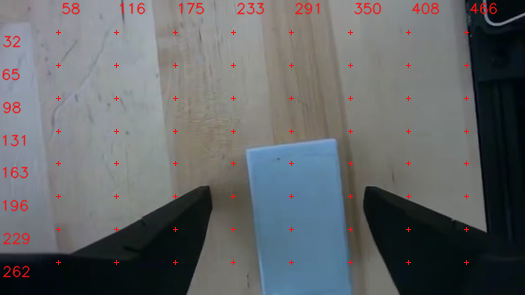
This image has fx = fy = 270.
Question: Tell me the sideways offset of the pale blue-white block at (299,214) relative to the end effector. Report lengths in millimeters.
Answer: 2 millimeters right.

